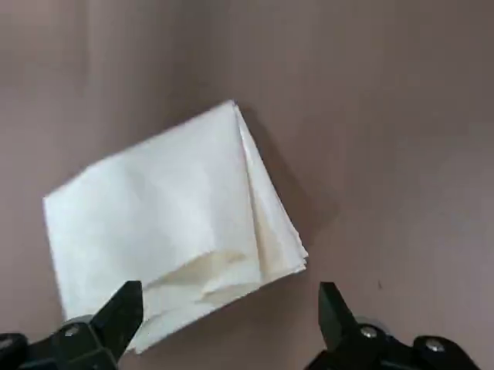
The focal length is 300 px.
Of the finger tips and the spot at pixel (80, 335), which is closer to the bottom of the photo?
the spot at pixel (80, 335)

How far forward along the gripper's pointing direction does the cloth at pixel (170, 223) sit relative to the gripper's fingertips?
approximately 14.0cm

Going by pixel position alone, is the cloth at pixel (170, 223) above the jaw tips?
yes

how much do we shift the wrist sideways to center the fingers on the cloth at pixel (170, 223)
left by 7.1cm

